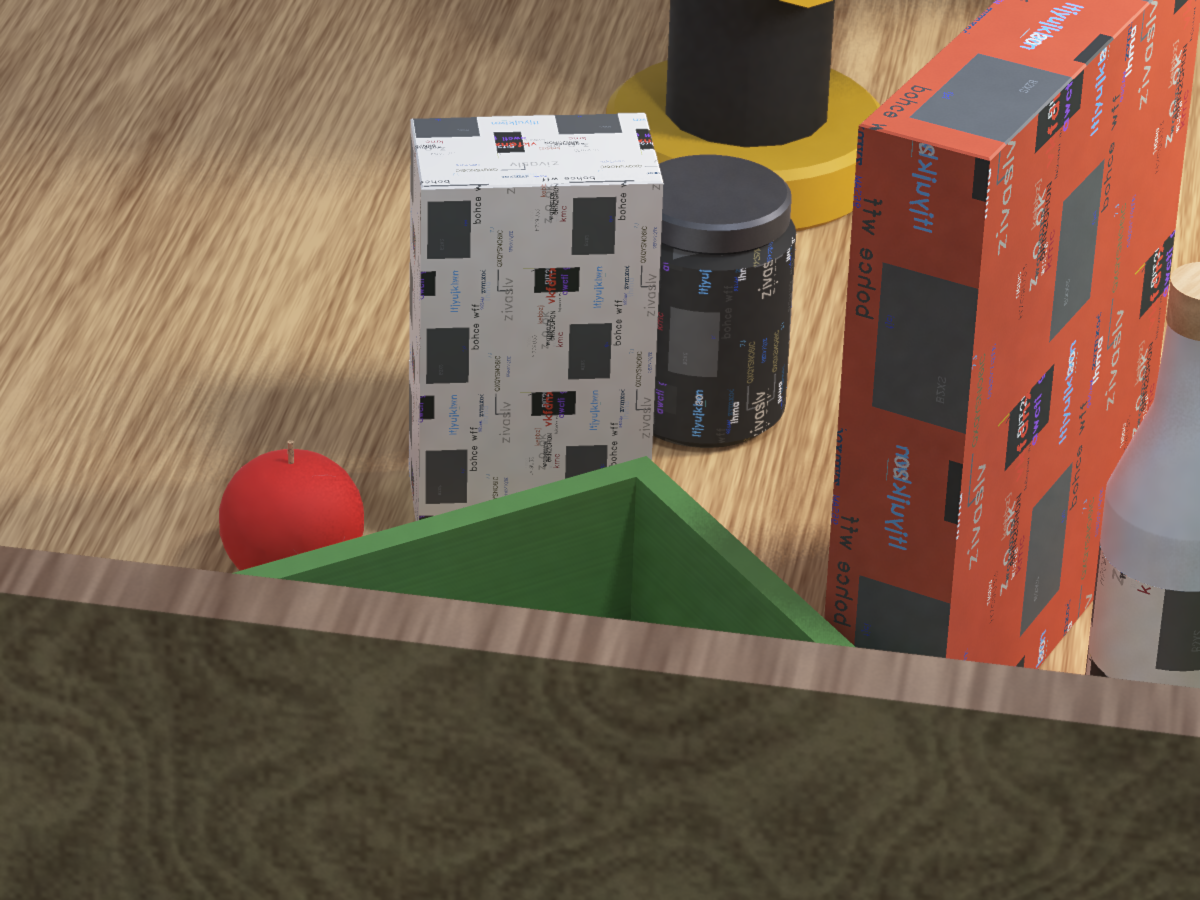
Q: The spot at pixel [41, 91] vs the jar seen at [722, 301]: is the first one farther from the camera? Answer yes or no.
A: Yes
Q: How far back from the lens is the spot at pixel [626, 618]? Roughly is fine.
A: Roughly 1.7 meters
Q: Can you tell how far the box seen at [529, 301] is from the camera? Roughly is fine.
A: Roughly 1.7 meters
Q: is the spot at pixel [1052, 622] behind the spot at pixel [931, 54] depth-wise
Answer yes or no.
A: No
Q: i need the depth for the spot at pixel [236, 94]
Roughly is fine.
A: Roughly 2.1 meters
Q: How far is the spot at pixel [931, 54] located from the jar seen at [722, 301]? Roughly is fine.
A: Roughly 0.4 meters
Q: Is the gap between the camera and the spot at pixel [954, 328] smaller than 0.8 meters? Answer yes or no.
A: No
Q: What depth does the camera see the spot at pixel [797, 596] at? Roughly is fine.
A: Roughly 1.6 meters
